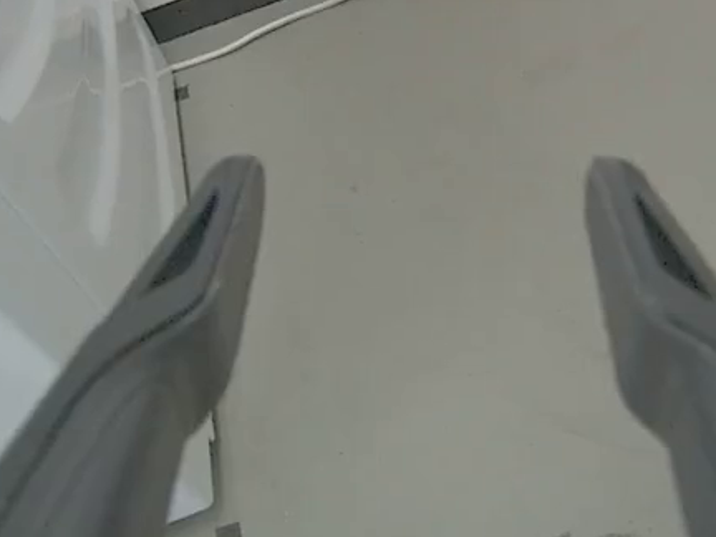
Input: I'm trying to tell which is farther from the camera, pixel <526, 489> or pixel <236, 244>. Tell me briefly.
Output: Probably pixel <526, 489>.
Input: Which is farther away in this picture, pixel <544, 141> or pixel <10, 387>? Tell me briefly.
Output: Pixel <544, 141>, I'd say.
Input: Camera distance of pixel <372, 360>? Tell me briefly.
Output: Roughly 0.586 m from the viewpoint.
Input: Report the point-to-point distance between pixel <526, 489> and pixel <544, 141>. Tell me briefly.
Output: Estimated: 0.282 m.
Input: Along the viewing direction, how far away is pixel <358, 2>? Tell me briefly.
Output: Estimated at 0.826 m.
